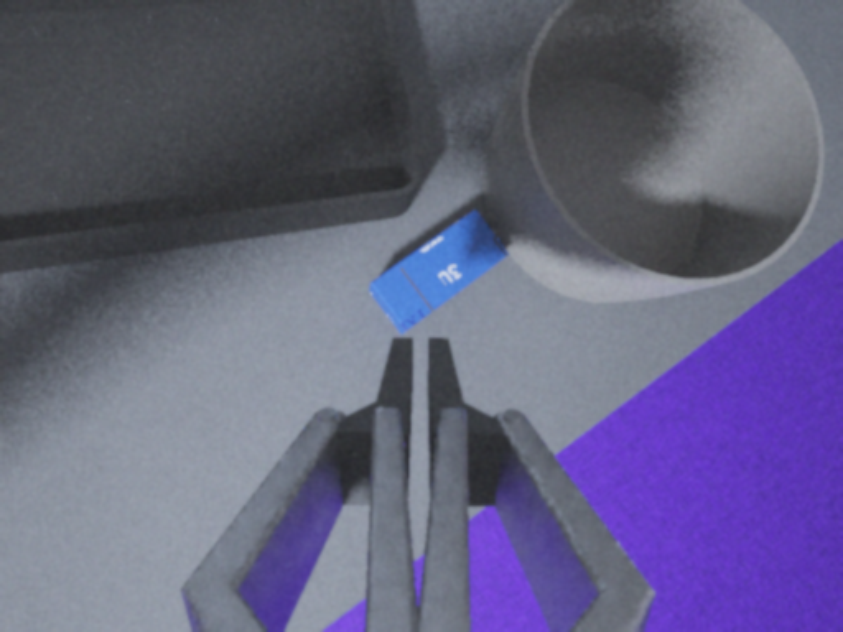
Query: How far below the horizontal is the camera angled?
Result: 79 deg
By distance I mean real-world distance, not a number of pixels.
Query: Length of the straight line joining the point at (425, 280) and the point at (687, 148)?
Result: 221 mm
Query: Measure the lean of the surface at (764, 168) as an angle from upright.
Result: 2 deg
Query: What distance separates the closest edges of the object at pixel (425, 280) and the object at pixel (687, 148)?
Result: 10 mm
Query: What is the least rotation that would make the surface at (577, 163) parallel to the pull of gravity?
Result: 90 deg
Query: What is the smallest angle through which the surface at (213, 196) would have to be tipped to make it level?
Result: 0 deg
